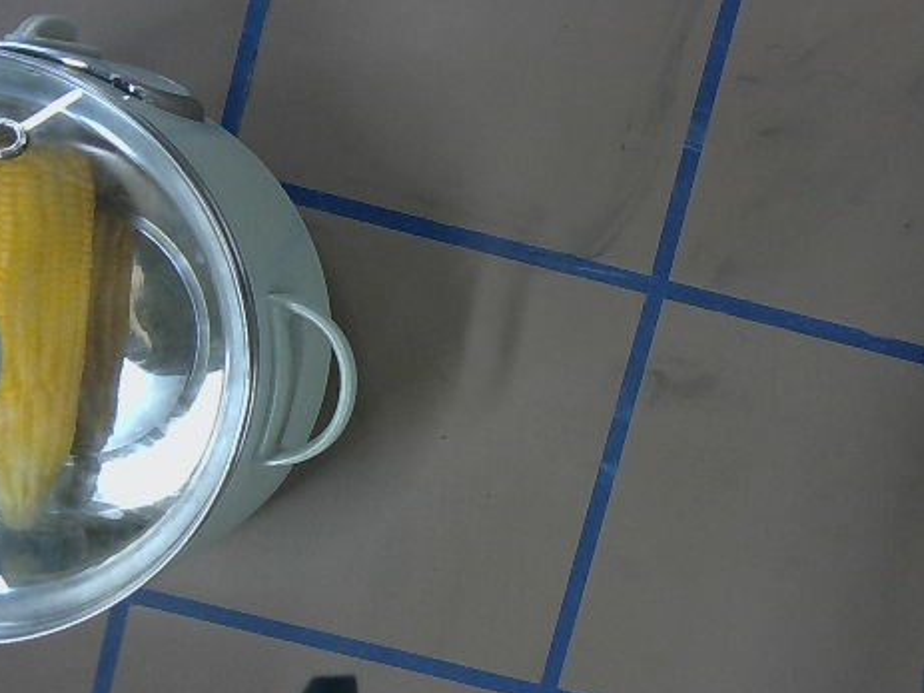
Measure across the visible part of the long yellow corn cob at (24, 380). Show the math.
True size: about 16.6 cm
Edges: (20, 528), (32, 145)
Apparent size = sqrt((32 - 20)^2 + (528 - 145)^2) = 383 px
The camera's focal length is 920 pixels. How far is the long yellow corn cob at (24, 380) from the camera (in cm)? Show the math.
Distance from the camera = focal length * true size / apparent size = 920 * 16.6 / 383 = 39.9 cm
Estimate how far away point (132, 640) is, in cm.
51.7
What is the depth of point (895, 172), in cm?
50.0
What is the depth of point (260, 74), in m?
0.491
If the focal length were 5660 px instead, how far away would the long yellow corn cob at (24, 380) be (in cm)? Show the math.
Distance from the camera = focal length * true size / apparent size = 5660 * 16.6 / 383 = 245.3 cm
